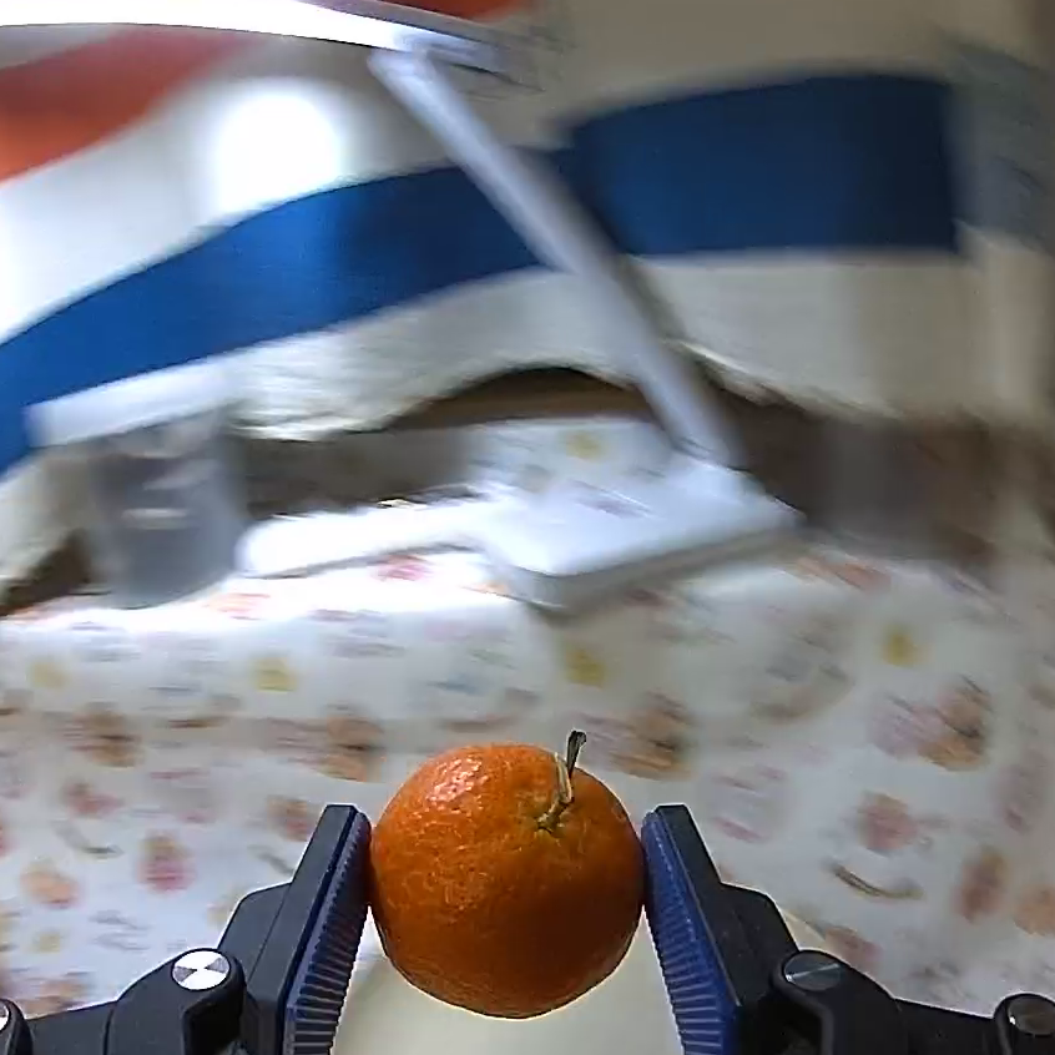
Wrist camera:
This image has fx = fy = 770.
> A rope from the camera is just long enough to reach the small orange fruit at x=503, y=856. Would it reach the white desk lamp too?
[1] yes
[2] no
2
> Under the convention that brightness falls off with distance from the lens in a depth image, which object shows up more dimly, the white desk lamp or the small orange fruit at x=503, y=856?
[1] the small orange fruit
[2] the white desk lamp
2
> If the photo were a map with north at the top, would the white desk lamp be south of the small orange fruit at x=503, y=856?
[1] no
[2] yes
1
